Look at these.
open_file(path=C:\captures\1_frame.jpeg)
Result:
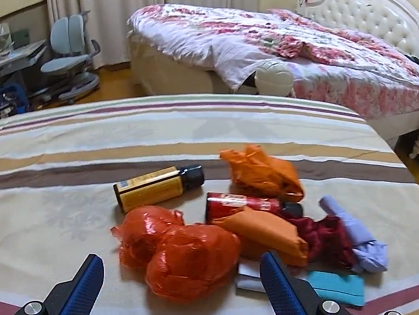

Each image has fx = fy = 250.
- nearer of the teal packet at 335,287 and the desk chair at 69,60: teal packet
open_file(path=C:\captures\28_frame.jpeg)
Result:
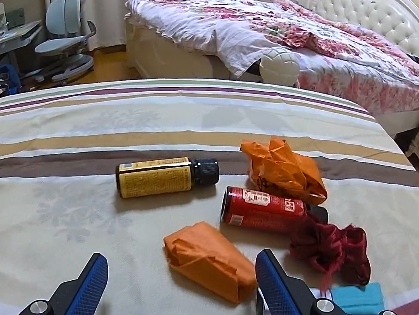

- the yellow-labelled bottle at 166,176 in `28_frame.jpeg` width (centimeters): 2.4
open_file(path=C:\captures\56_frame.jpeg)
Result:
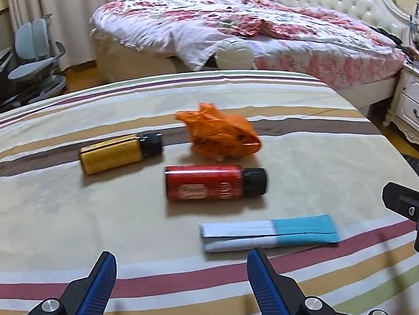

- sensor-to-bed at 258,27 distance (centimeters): 56.7
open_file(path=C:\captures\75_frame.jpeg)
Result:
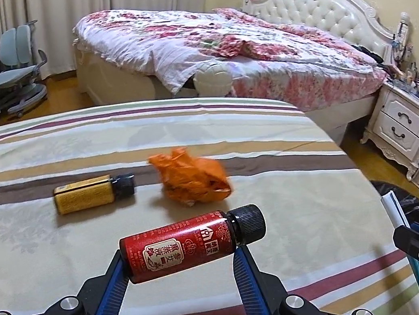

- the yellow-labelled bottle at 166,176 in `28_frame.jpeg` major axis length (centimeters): 7.1
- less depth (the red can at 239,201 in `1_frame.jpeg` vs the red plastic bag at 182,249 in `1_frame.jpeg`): red plastic bag
